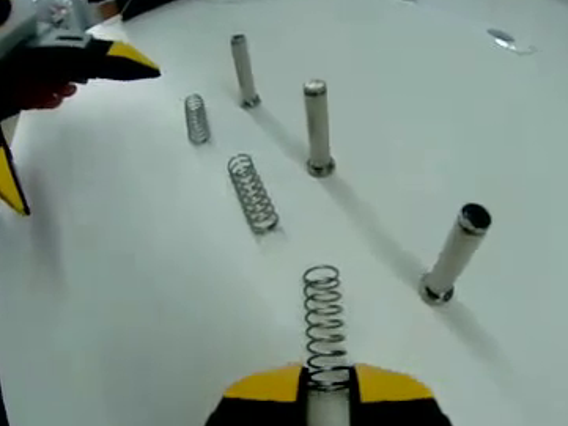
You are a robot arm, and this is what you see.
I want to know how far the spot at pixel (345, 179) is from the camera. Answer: Approx. 190 mm.
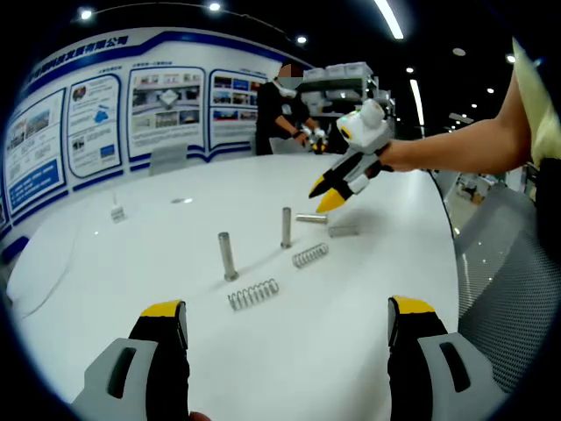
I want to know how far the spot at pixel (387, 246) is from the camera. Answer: Approx. 266 mm.
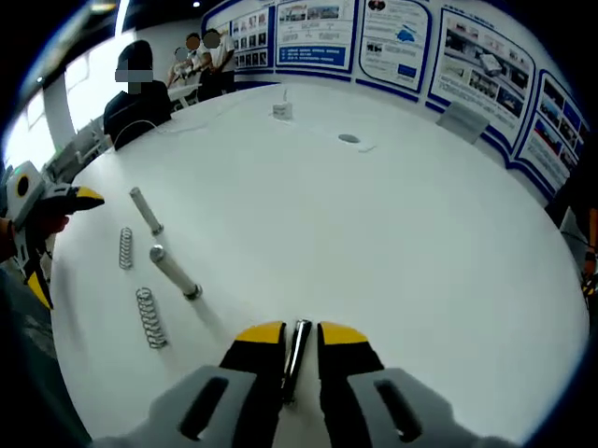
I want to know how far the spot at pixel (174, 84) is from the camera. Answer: Approx. 1673 mm.
